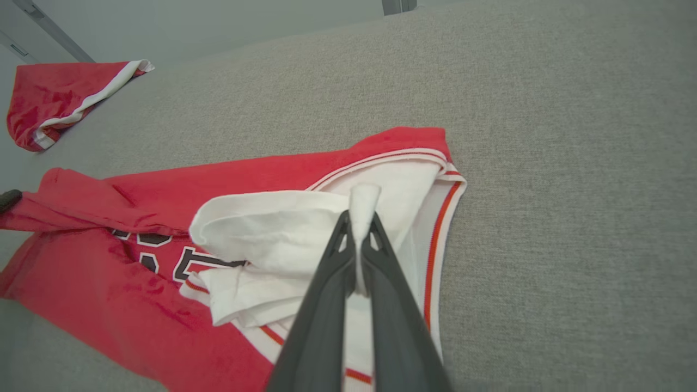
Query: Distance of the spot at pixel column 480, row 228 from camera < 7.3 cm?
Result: No
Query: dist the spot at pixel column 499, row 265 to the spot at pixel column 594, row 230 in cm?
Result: ~5.4 cm
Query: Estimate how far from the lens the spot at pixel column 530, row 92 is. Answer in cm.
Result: ~19.7 cm
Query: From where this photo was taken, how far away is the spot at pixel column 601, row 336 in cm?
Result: ~11.9 cm
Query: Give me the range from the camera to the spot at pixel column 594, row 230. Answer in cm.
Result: ~14.0 cm
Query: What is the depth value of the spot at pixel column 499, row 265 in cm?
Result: ~14.4 cm
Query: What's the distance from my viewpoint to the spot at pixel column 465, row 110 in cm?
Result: ~20.4 cm
